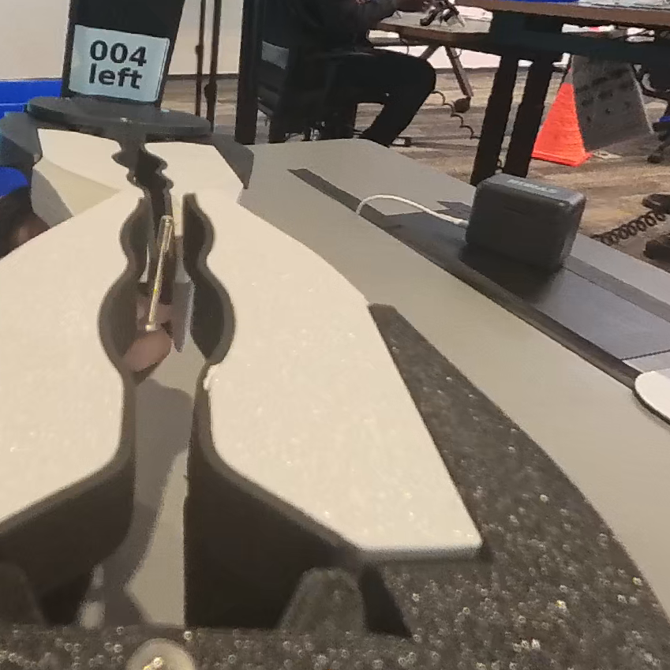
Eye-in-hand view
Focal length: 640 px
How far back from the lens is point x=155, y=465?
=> 313 millimetres
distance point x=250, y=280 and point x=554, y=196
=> 505 millimetres
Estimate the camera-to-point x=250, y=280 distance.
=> 100 millimetres
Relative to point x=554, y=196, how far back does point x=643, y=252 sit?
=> 2183 millimetres
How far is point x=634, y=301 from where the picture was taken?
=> 554 millimetres
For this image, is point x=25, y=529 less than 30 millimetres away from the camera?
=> No
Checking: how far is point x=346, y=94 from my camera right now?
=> 2505 millimetres
